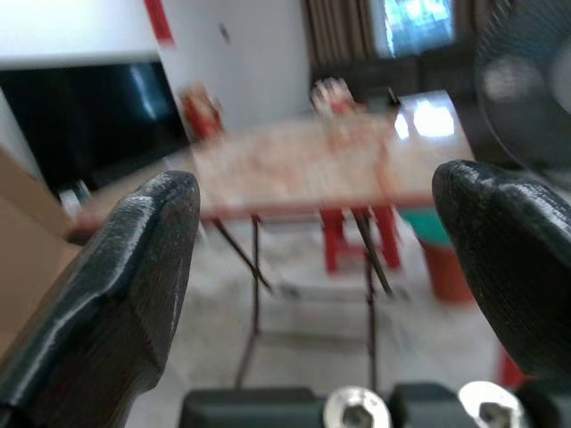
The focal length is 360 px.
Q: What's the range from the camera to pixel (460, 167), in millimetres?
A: About 86 mm.
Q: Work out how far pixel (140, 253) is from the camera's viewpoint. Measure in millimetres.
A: About 61 mm.
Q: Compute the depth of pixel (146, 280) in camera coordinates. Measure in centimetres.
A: About 6.3 cm.
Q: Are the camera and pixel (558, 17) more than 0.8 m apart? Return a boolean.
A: False
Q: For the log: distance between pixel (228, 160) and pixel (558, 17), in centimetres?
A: About 64.3 cm.
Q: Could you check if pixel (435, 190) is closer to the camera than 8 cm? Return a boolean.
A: False
